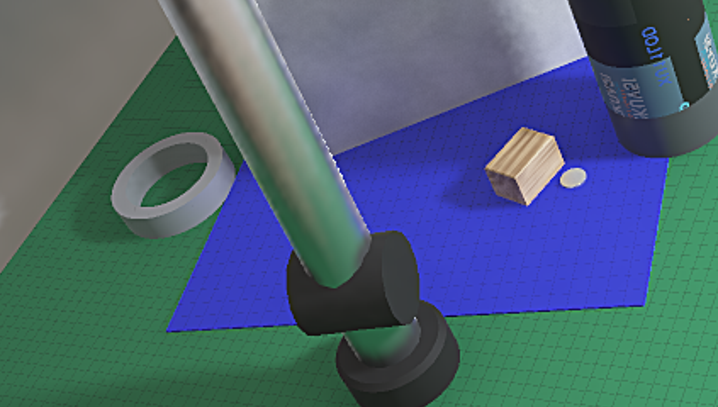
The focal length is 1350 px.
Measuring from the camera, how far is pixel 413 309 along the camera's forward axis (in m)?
0.857

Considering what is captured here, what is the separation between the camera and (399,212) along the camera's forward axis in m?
1.036

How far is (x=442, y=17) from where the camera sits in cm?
104.6

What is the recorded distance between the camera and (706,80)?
0.929 m

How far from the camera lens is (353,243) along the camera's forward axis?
2.693 feet

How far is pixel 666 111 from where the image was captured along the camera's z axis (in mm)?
931

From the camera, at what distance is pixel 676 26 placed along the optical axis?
890 mm

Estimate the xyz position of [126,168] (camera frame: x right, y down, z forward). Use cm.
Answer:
(-19.9, -3.0, 118.4)

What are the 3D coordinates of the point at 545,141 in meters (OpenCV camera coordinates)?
(0.137, -0.046, 0.980)

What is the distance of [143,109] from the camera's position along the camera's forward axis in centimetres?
128.8

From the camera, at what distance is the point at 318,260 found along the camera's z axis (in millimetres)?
821
